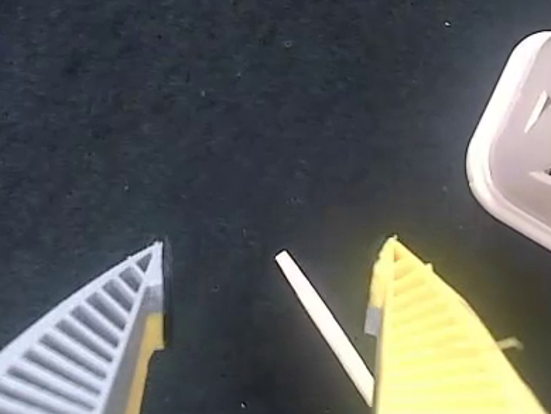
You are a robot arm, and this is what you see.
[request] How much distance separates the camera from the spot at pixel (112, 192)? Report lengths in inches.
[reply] 7.4 inches
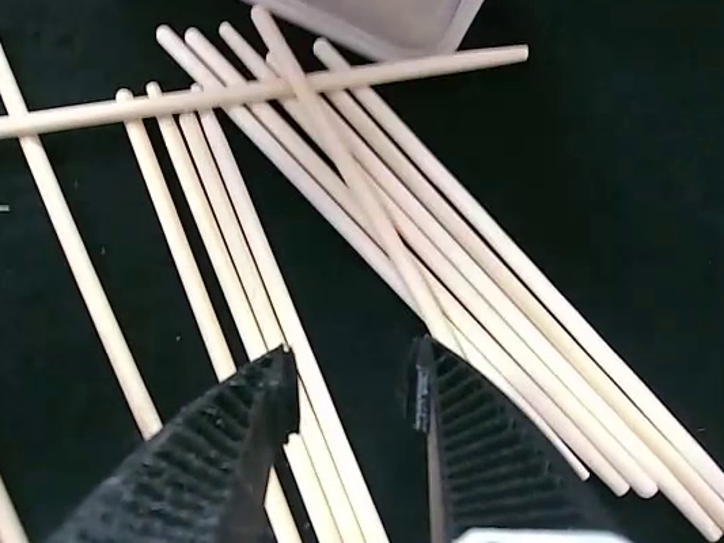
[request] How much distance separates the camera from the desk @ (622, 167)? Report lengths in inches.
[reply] 7.9 inches
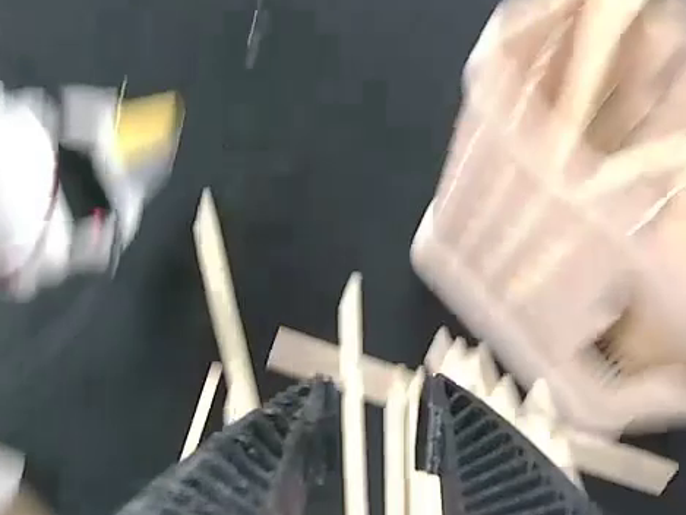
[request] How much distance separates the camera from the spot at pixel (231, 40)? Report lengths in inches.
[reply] 14.1 inches
